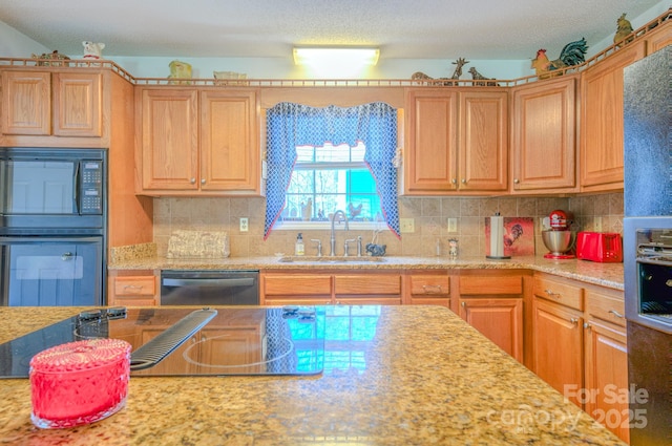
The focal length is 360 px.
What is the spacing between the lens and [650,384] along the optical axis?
1.37 m

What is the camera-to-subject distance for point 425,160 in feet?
9.03

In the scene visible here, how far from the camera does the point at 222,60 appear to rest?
3072 millimetres

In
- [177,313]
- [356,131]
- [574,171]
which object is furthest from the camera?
[356,131]

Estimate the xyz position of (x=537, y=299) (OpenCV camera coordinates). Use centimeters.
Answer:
(134, 51, 240)

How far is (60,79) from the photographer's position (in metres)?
2.43

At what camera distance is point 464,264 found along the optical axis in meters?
2.47

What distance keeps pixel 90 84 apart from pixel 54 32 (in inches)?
27.6

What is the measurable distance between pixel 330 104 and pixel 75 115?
5.80 ft

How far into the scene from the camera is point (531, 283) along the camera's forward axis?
8.04 ft

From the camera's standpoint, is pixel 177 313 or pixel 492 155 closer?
pixel 177 313

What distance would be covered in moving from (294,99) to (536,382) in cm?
258

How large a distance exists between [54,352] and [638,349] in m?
1.89

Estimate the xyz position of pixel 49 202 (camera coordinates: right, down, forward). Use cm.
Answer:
(-188, -14, 238)

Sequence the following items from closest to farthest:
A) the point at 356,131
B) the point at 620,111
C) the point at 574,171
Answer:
the point at 620,111 → the point at 574,171 → the point at 356,131

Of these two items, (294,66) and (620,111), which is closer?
(620,111)

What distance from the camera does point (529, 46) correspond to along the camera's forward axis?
2875mm

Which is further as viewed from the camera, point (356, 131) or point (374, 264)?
point (356, 131)

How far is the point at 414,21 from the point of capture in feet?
8.20

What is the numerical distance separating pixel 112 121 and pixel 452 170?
2.45 meters

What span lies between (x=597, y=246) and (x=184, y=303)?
282 centimetres

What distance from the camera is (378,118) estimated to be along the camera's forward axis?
2.93 meters

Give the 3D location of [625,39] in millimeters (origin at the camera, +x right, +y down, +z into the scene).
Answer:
(1635, -1039, 2039)
